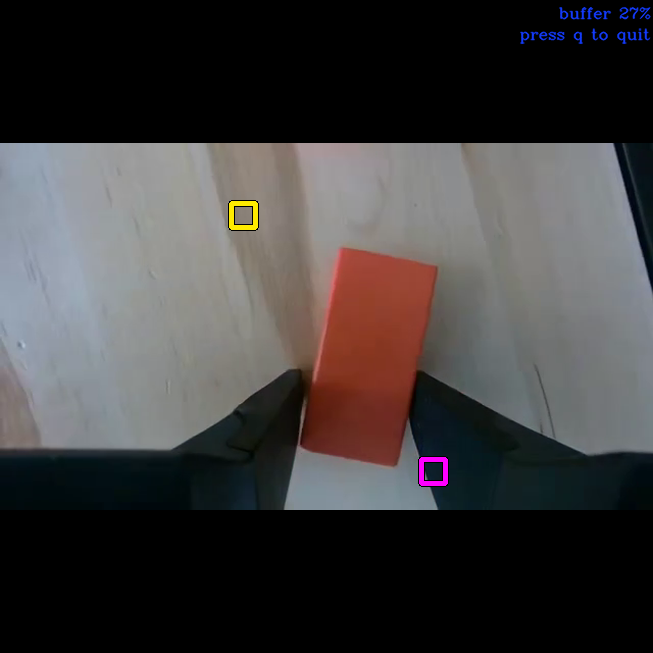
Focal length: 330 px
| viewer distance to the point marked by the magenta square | 87 mm. |
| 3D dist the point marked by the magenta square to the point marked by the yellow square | 94 mm. |
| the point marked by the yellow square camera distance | 105 mm. |
